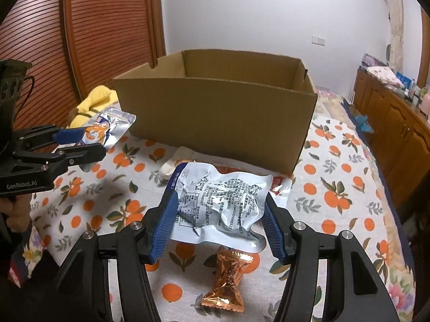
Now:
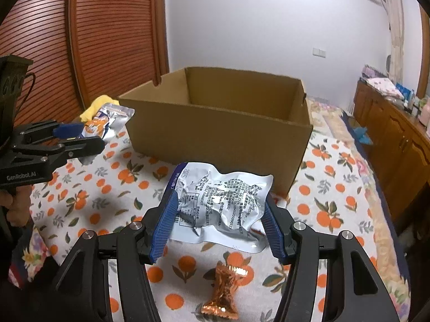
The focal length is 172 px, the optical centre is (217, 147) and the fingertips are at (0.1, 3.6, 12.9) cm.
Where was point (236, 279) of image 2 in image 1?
[240, 265]
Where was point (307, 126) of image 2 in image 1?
[311, 94]
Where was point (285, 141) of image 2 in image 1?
[289, 112]
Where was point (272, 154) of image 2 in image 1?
[274, 127]
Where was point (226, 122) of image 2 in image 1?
[225, 93]
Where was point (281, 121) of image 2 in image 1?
[284, 89]
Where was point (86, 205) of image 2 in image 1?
[80, 192]
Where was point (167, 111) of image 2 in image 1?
[163, 86]
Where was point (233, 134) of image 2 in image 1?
[233, 107]
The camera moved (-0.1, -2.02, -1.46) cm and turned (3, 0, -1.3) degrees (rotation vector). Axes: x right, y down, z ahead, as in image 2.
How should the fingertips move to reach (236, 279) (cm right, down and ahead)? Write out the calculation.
Same point in image 1: (240, 265)
Lens distortion: too large to triangulate
Depth ≈ 14.0 cm
Right of the camera ≈ 2.0 cm
Down from the camera ≈ 13.7 cm
Offset = (right, down, depth) − fingertips = (2.0, 13.7, 14.0) − (0.1, 3.6, 12.9) = (1.9, 10.1, 1.1) cm
Between the fingers? no
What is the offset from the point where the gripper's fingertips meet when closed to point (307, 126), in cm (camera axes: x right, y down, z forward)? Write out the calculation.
Same point in image 1: (311, 94)
Lens distortion: too large to triangulate
Depth ≈ 16.8 cm
Right of the camera ≈ 9.8 cm
Down from the camera ≈ -2.3 cm
Offset = (right, down, depth) − fingertips = (9.8, -2.3, 16.8) − (0.1, 3.6, 12.9) = (9.7, -5.9, 3.9) cm
Between the fingers? no
